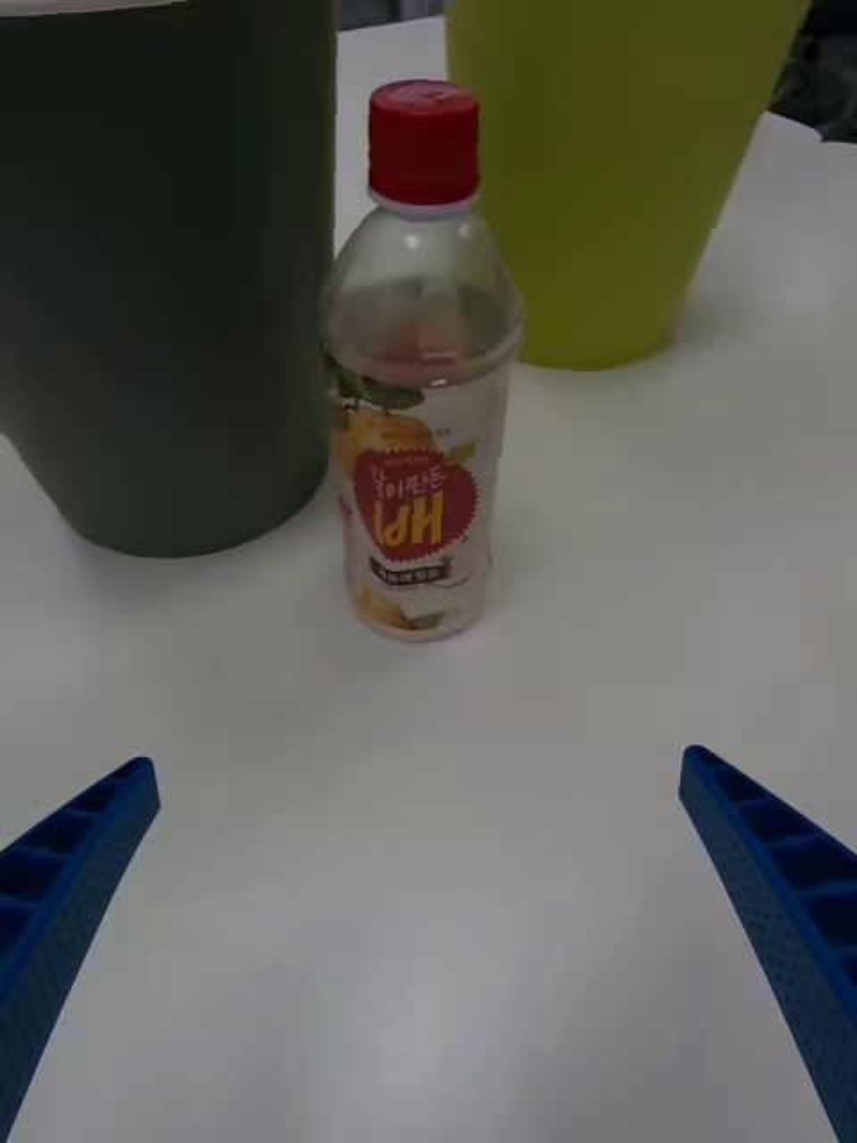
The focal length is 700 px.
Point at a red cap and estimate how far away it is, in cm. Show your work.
Location: (424, 145)
Edges: (423, 81), (423, 206)
Span in pixels = 206 − 81 = 125 px
Real span ≈ 3.4 cm
Distance = focal length × real span / span in pixels = 700 × 3.4 / 125 = 19.0 cm
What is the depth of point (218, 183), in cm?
22.0
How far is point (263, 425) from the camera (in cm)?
30.8
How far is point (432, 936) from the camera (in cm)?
23.9
